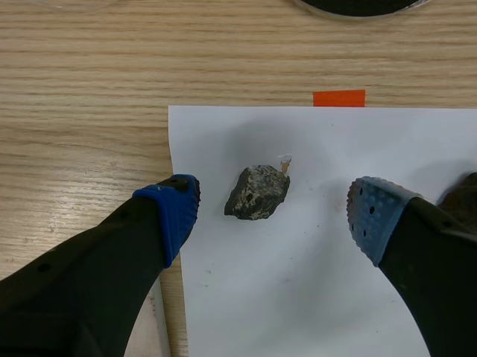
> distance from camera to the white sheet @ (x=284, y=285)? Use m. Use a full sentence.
The distance from the camera to the white sheet @ (x=284, y=285) is 0.153 m.
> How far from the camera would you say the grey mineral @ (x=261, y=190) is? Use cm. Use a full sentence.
From the viewpoint of this photo, the grey mineral @ (x=261, y=190) is 11.4 cm away.
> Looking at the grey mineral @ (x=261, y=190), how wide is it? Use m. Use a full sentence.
A gripper closing on the grey mineral @ (x=261, y=190) needs an opening of about 0.018 m.
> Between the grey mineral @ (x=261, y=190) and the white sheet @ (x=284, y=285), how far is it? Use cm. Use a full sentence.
Measured in 3D, the distance from the white sheet @ (x=284, y=285) to the grey mineral @ (x=261, y=190) is 6.6 cm.
